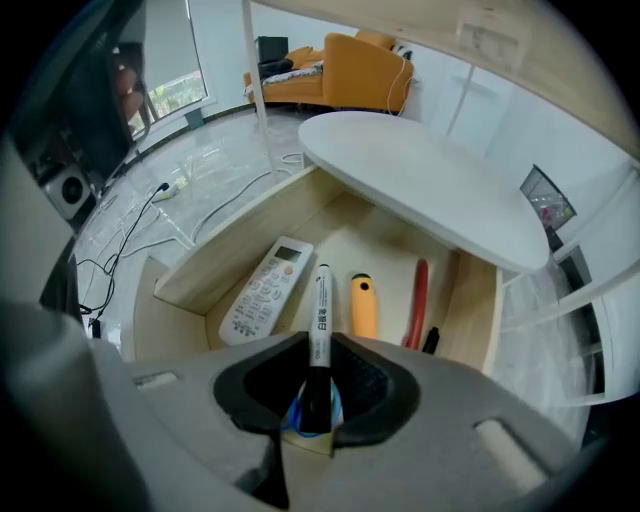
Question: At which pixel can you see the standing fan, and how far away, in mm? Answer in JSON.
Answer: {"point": null, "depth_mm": null}

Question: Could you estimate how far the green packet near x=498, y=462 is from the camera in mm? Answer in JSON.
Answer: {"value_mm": null}

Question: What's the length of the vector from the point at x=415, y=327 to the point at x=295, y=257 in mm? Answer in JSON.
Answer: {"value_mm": 153}

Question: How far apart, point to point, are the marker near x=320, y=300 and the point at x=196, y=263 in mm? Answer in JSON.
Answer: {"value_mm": 115}

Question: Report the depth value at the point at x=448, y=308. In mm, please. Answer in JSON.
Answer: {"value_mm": 153}

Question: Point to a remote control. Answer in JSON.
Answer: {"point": [266, 290]}

